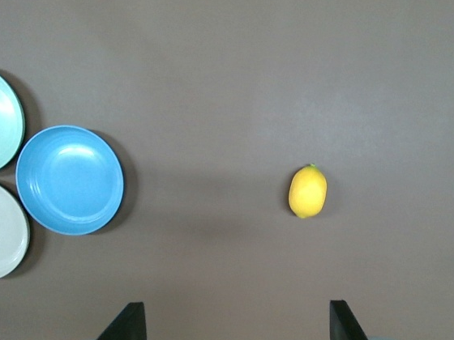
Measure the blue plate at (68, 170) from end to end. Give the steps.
True size ~ 19.9 cm
Endpoints: (70, 125), (70, 234)
Apparent size = 234 - 125 = 109 px
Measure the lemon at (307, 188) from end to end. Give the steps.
True size ~ 8.5 cm
Endpoints: (307, 166), (307, 216)
Apparent size = 216 - 166 = 50 px
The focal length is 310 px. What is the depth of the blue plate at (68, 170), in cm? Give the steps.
Distance from the camera = focal length * true size / apparent size = 310 * 19.9 / 109 = 56.6 cm
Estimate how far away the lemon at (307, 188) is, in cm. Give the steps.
Distance from the camera = focal length * true size / apparent size = 310 * 8.5 / 50 = 52.7 cm
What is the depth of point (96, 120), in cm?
57.5
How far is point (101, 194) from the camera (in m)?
0.578
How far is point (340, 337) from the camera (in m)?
0.128
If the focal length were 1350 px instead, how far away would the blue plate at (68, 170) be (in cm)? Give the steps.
Distance from the camera = focal length * true size / apparent size = 1350 * 19.9 / 109 = 246.5 cm
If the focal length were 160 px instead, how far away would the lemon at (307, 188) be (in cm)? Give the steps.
Distance from the camera = focal length * true size / apparent size = 160 * 8.5 / 50 = 27.2 cm
